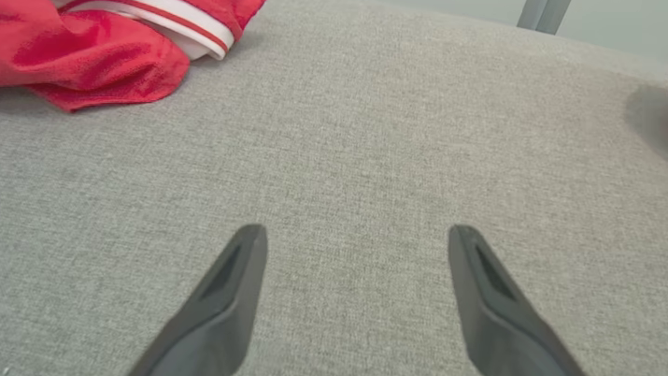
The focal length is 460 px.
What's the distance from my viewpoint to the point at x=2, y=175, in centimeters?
19.9 centimeters.
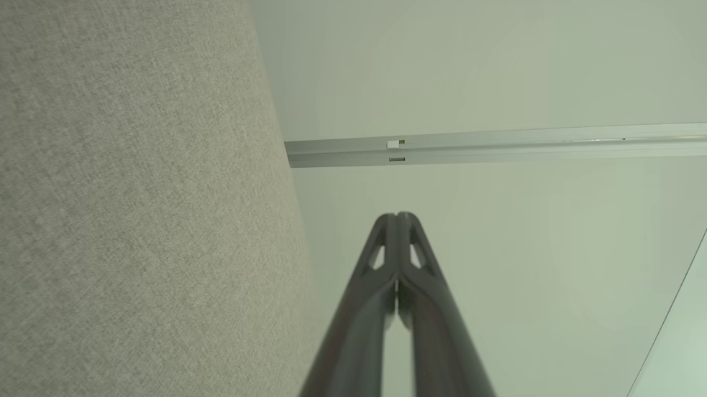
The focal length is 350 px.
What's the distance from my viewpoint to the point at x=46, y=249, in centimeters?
14.7 centimeters.
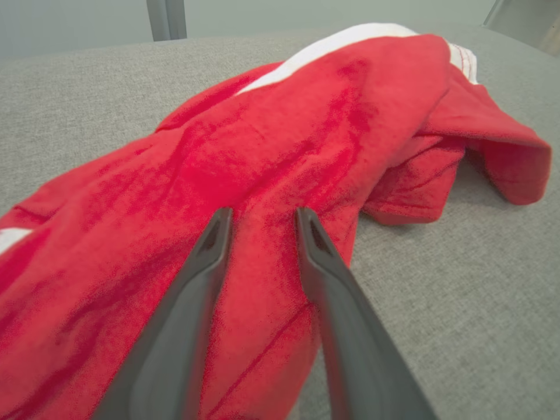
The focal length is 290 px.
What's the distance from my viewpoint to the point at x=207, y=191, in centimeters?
10.3 centimeters.
